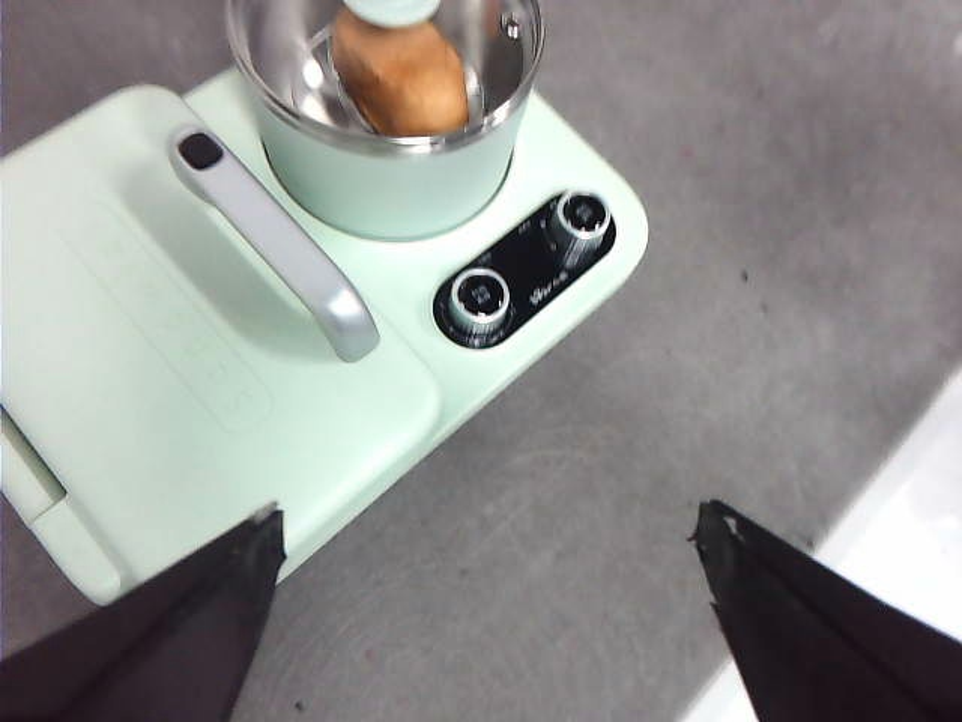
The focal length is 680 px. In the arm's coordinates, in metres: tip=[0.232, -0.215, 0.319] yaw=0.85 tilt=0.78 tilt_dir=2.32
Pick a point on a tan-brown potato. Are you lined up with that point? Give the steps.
Tan-brown potato: at (402, 80)
Going straight down, the gripper lands at: (447, 622)
Gap right in the picture ≈ -0.032 m
Gap up in the picture ≈ 0.242 m
Picture right, in the arm's axes = (cos(yaw), sin(yaw)) = (cos(0.85), sin(0.85)) = (0.660, 0.751)
Picture up, in the arm's axes = (-sin(yaw), cos(yaw)) = (-0.751, 0.660)
Move = gap right × picture right + gap up × picture up = -0.032 × (0.660, 0.751) + 0.242 × (-0.751, 0.660) = (-0.203, 0.136) m
Goal = tip + move = (0.232, -0.215) + (-0.203, 0.136) = (0.029, -0.079) m
Distance to move = √((-0.203)² + 0.136²) = 0.244 m
Lined up (within 0.02 m)? 0.244 ≥ 0.02, so no
